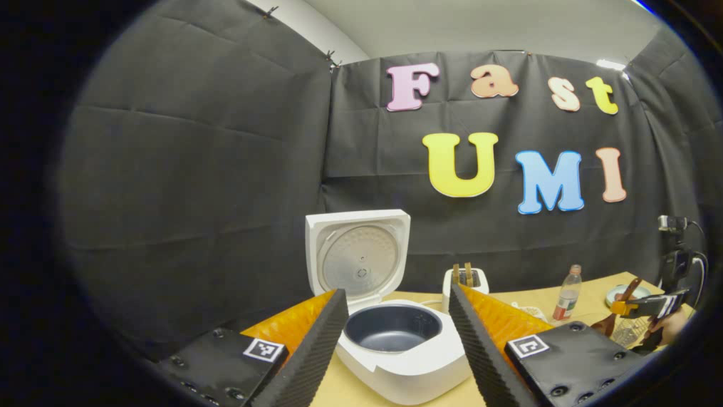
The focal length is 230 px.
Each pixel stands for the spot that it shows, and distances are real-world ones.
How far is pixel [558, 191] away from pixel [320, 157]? Approx. 1.213 m
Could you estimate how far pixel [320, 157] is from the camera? Approx. 1.194 m
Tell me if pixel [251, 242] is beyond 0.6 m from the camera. Yes
